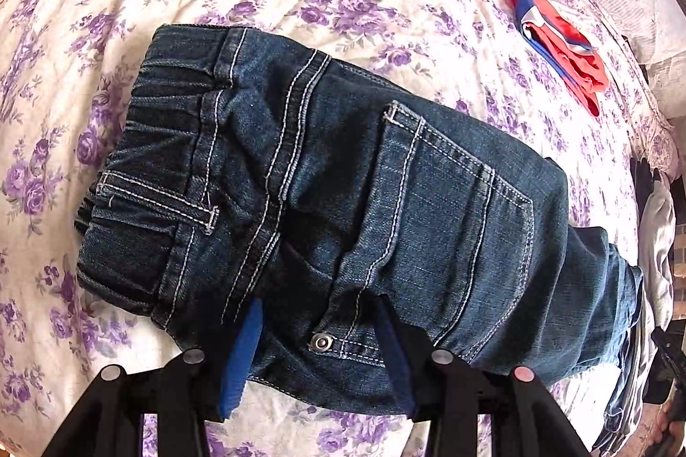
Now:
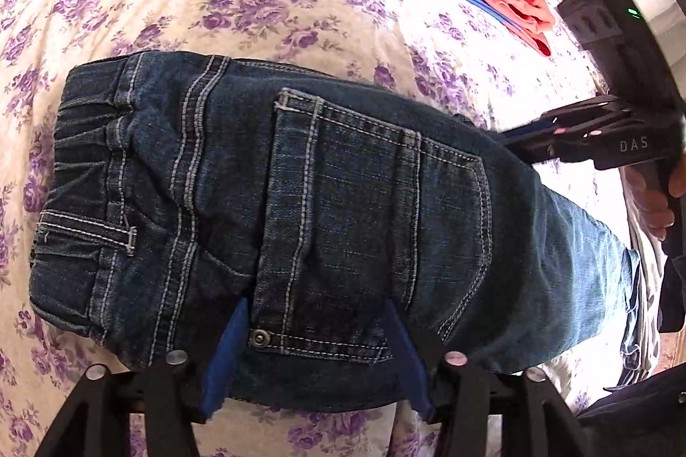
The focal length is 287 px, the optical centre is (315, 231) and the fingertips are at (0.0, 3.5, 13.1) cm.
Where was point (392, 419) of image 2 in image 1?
[407, 434]
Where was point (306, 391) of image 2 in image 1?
[349, 396]
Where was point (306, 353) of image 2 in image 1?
[361, 358]
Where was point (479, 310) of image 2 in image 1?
[504, 336]
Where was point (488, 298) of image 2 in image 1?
[512, 326]
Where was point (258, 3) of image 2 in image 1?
[356, 9]
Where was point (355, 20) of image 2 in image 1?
[443, 50]
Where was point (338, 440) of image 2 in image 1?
[360, 447]
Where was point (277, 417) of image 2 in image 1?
[311, 418]
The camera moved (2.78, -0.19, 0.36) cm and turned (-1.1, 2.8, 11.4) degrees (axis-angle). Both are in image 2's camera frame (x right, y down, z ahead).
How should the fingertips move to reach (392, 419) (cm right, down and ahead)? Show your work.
In image 1: (407, 434)
Lens distortion: too large to triangulate
Estimated depth ≈ 13.5 cm
Right of the camera ≈ 4.4 cm
Down from the camera ≈ 10.8 cm
Offset = (right, down, depth) − fingertips = (4.4, 10.8, 13.5) − (0.0, 3.5, 13.1) = (4.4, 7.3, 0.4) cm
Between the fingers? no
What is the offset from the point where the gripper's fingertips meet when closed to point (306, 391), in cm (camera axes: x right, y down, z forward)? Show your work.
In image 1: (349, 396)
Lens distortion: too large to triangulate
Estimated depth ≈ 11.3 cm
Right of the camera ≈ -0.4 cm
Down from the camera ≈ 7.1 cm
Offset = (right, down, depth) − fingertips = (-0.4, 7.1, 11.3) − (0.0, 3.5, 13.1) = (-0.4, 3.6, -1.8) cm
Between the fingers? no
